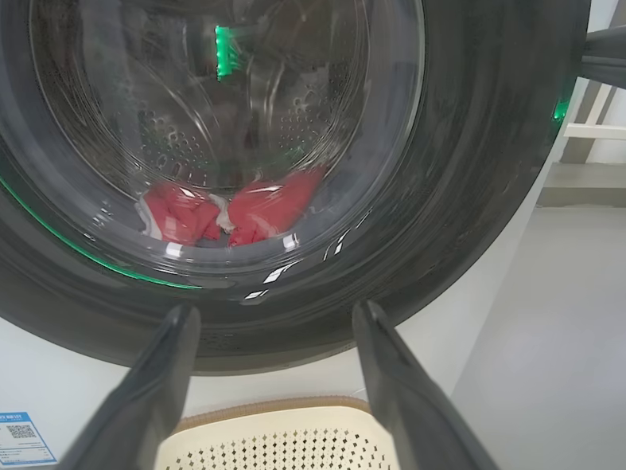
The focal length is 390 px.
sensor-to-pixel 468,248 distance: 33.4 cm
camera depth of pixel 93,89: 32.8 cm
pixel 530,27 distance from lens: 26.4 cm
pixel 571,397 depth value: 67.7 cm
